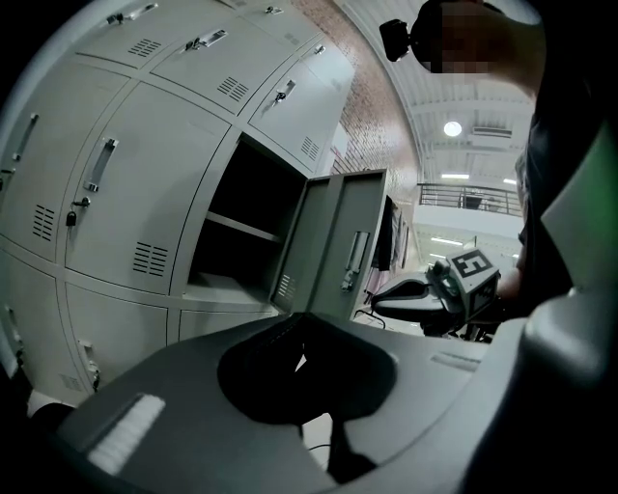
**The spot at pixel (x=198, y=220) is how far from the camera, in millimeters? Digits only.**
263

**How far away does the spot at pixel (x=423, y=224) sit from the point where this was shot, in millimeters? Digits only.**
3768

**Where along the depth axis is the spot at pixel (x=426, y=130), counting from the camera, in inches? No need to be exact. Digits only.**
105

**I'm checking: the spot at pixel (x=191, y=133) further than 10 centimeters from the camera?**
yes

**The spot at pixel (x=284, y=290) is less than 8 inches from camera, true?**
no

